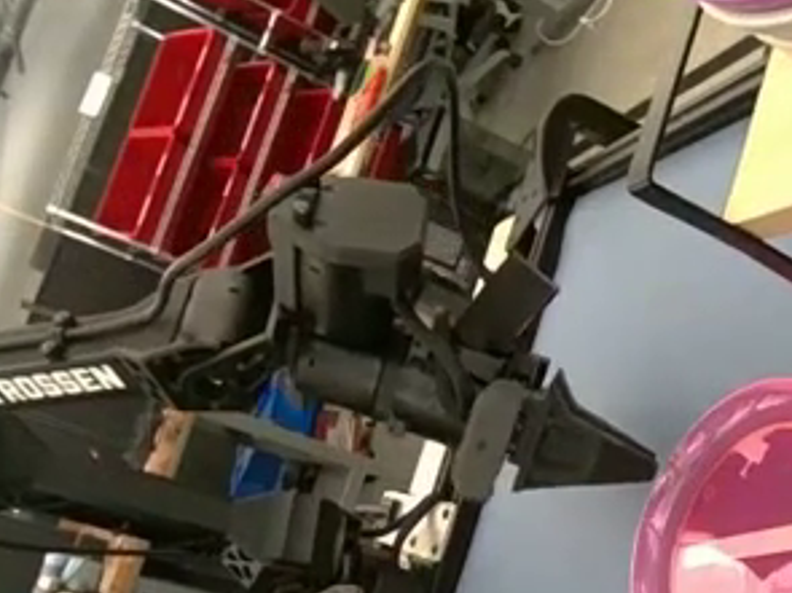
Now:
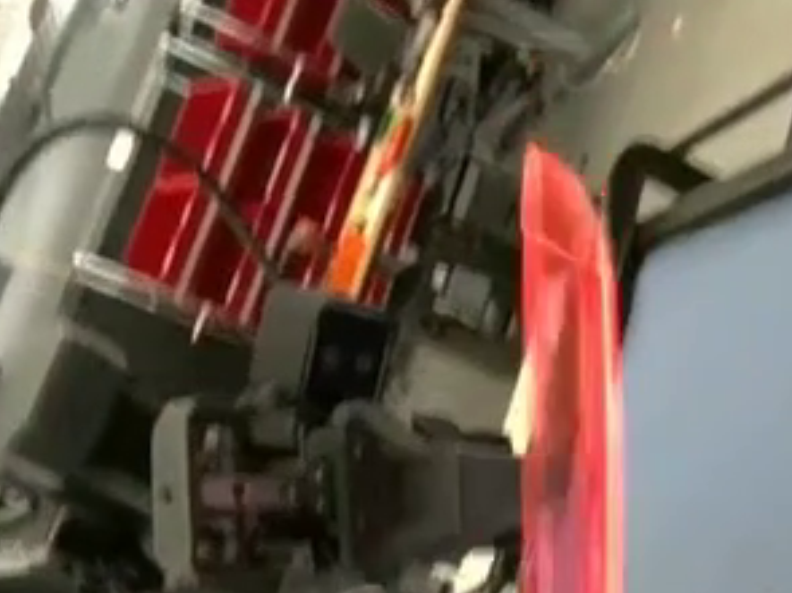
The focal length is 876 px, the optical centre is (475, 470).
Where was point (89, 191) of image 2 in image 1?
[63, 138]
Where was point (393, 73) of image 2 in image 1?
[367, 25]
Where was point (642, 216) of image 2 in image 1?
[573, 164]
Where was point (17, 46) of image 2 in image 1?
out of view
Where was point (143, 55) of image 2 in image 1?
out of view
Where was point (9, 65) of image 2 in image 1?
out of view
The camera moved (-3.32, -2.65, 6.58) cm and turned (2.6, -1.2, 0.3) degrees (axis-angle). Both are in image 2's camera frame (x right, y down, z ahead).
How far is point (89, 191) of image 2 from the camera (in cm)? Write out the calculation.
Match in image 1: (63, 138)
Lens distortion: small
Corrected for the turn = (63, 138) rotated by (-2.6, 1.2, -0.3) degrees = (90, 188)
Disparity in y = 188 - 191 = -3 px, too small to triangulate
Estimated depth ~ 427.5 cm
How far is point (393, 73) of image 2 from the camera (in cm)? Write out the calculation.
Match in image 1: (367, 25)
Lens distortion: small
Corrected for the turn = (367, 25) rotated by (-2.6, 1.2, -0.3) degrees = (386, 75)
Disparity in x = 386 - 393 = -7 px, too small to triangulate
Estimated depth ~ 349.0 cm
